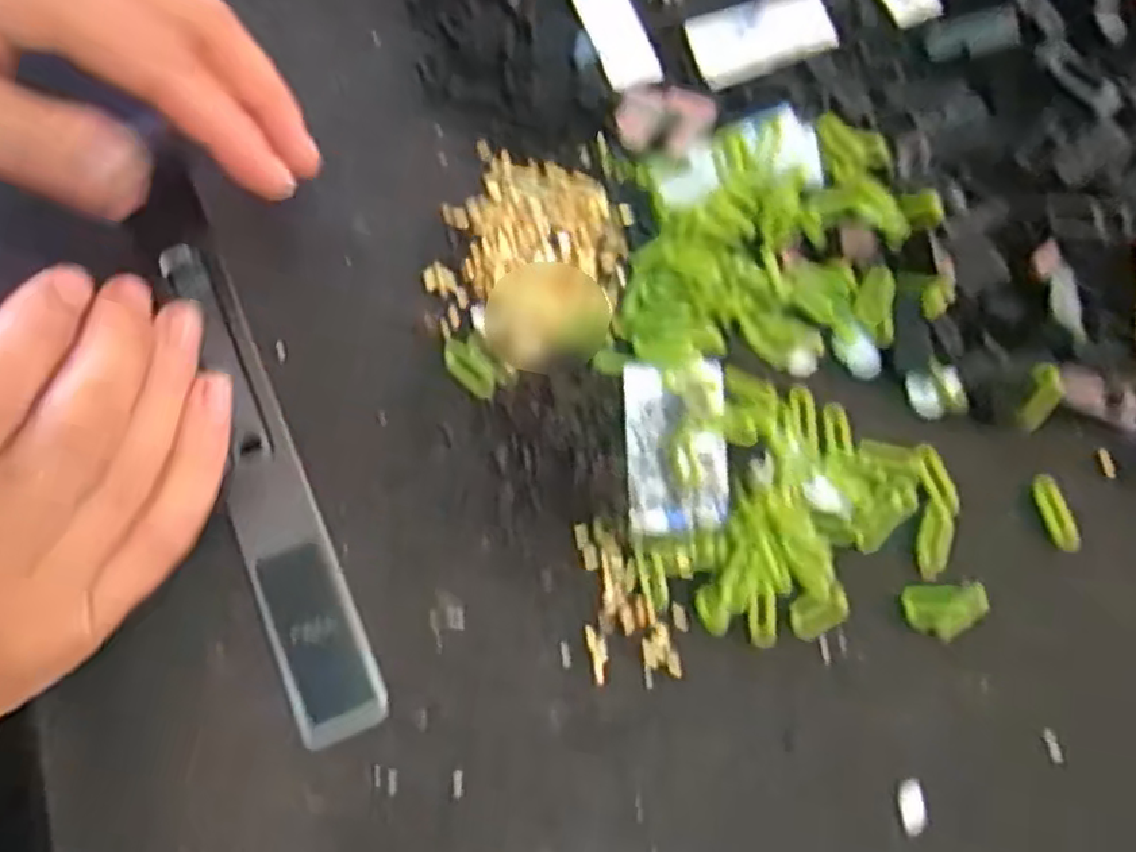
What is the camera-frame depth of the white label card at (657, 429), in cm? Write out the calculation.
Edges: (650, 365), (659, 538)
Actual size parallel to the image plane ≈ 5.4 cm
Apparent size = sqrt((659 - 650)^2 + (538 - 365)^2) = 173 px
Focal length ≈ 920 px
Depth = focal length * actual size / apparent size = 920 * 5.4 / 173 = 28.7 cm
